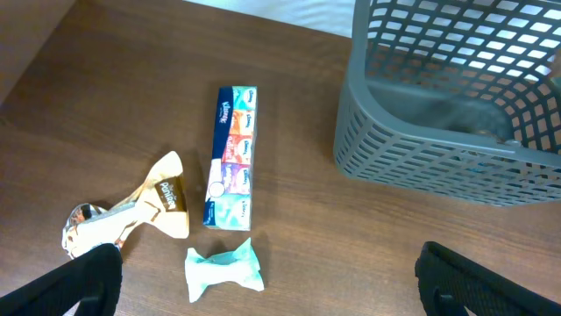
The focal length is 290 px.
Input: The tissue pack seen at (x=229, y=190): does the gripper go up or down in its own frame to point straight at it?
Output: down
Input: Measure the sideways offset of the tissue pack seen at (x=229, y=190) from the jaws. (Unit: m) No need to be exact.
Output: left by 0.09 m
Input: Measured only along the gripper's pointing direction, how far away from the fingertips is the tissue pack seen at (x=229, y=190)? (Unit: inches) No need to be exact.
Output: approx. 13 in
